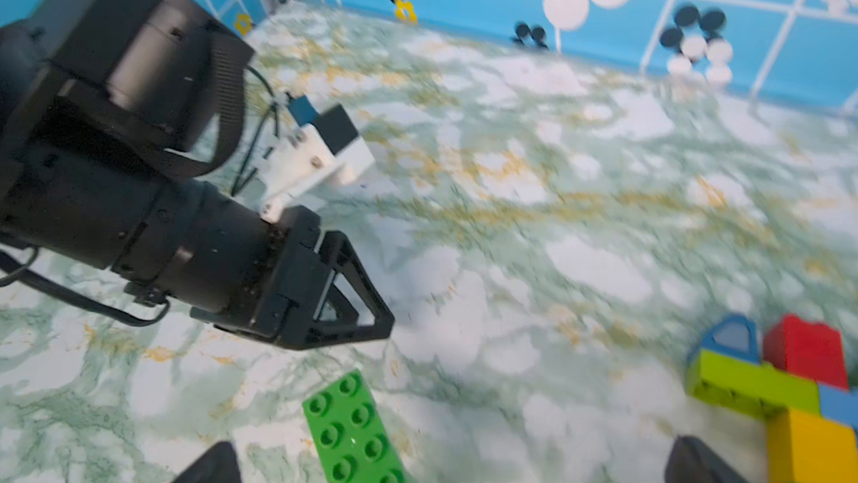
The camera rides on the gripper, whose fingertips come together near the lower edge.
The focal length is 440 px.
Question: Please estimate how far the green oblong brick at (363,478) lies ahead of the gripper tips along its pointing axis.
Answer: 60 millimeters

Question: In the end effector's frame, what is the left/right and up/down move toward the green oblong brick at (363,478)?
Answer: left by 35 millimeters, down by 91 millimeters

